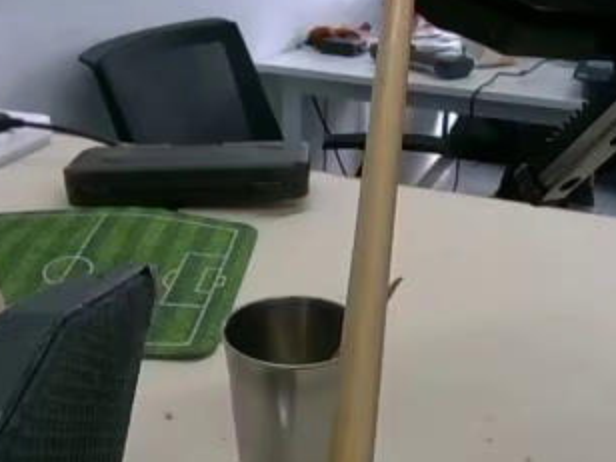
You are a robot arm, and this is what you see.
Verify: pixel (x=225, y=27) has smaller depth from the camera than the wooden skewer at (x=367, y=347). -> no
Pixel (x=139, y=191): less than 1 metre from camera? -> yes
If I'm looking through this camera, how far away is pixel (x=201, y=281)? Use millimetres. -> 547 millimetres
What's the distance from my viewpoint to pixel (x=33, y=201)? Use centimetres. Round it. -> 70 centimetres
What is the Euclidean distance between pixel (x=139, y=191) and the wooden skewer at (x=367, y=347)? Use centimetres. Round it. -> 62 centimetres
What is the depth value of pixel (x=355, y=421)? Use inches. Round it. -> 3 inches
